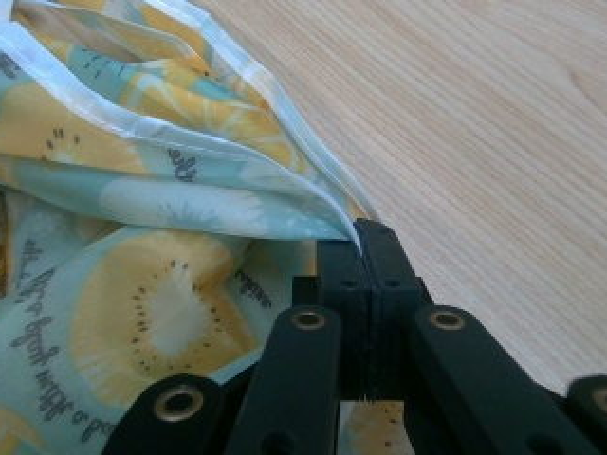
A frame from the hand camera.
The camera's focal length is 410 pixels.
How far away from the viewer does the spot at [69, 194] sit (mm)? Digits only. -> 110
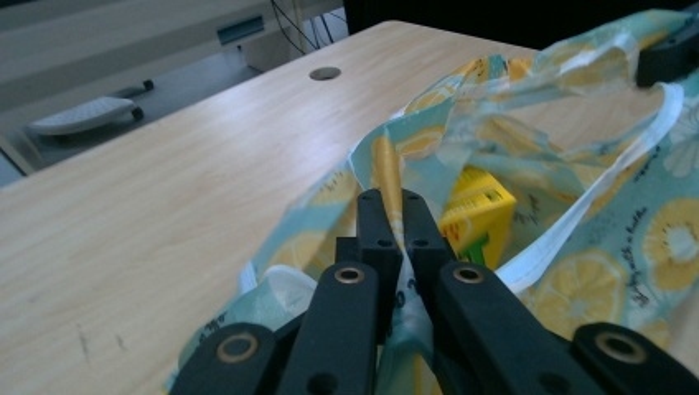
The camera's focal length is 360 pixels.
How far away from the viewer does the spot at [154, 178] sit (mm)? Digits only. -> 394
